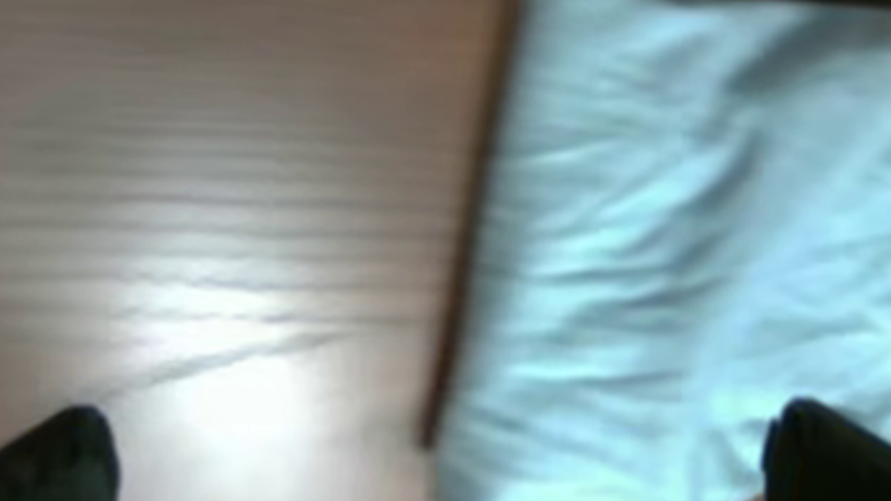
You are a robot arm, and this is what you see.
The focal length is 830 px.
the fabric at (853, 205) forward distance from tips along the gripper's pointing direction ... 0.118 meters
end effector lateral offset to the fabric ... right 0.108 meters
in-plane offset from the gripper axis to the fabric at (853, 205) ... right 0.108 meters, then down 0.036 meters
